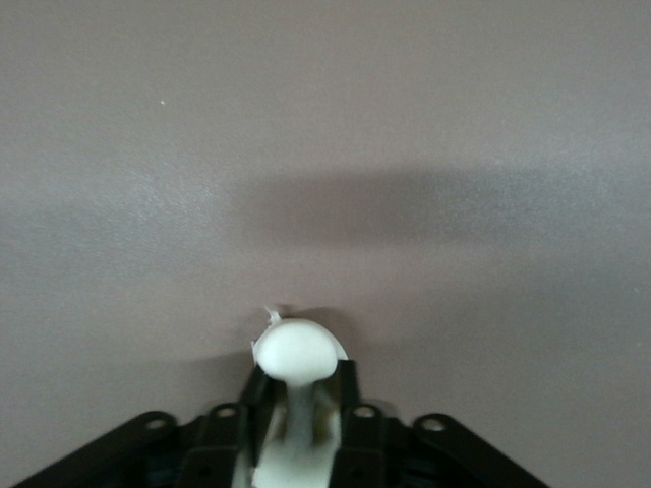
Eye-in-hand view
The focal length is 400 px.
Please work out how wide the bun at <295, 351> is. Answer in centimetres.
The estimated width of the bun at <295, 351> is 2.9 cm.

